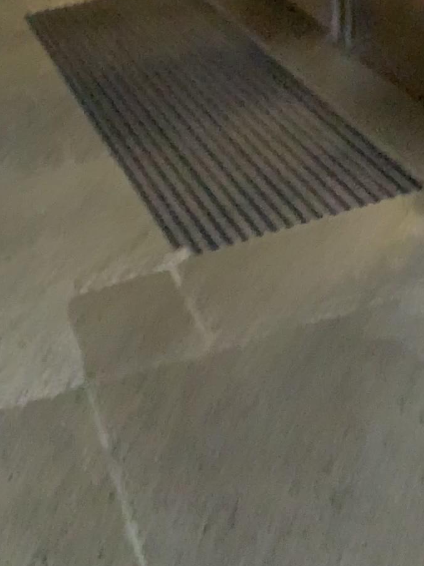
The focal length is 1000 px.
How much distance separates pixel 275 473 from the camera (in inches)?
69.4

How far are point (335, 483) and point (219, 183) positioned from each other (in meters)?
0.99

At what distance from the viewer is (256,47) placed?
3.20 meters

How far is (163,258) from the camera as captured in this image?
2287 mm

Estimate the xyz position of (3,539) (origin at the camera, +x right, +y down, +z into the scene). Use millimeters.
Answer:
(-343, 417, 1697)

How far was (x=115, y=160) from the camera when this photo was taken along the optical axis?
2.65 m

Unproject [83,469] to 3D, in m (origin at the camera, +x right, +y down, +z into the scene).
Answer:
(-0.23, 0.32, 1.81)

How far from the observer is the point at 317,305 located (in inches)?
83.3

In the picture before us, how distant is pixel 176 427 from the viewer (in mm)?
1868

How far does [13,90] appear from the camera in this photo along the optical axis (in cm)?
307

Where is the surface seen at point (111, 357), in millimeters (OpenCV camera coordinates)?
(-203, 147, 2036)

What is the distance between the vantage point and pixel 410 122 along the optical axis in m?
2.70

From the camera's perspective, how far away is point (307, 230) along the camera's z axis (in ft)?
7.63
